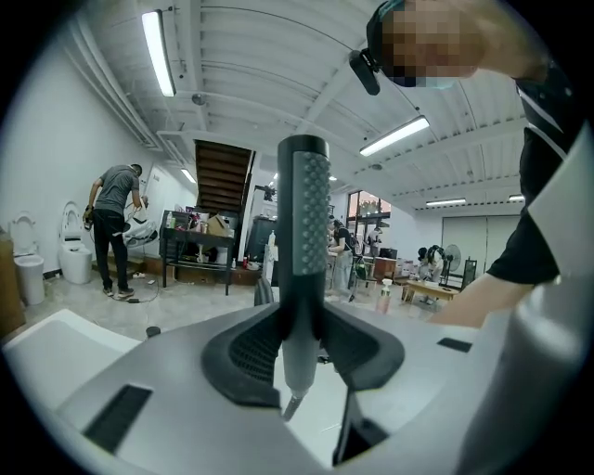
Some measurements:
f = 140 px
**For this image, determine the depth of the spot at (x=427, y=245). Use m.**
4.061 m

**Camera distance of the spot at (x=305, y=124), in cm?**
177.3 cm

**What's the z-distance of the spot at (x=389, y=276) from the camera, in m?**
3.629 m

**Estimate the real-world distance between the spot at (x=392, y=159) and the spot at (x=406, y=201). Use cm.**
265.8 cm

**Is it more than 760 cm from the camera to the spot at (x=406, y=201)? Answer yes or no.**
No

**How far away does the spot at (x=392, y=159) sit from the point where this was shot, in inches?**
89.4 in

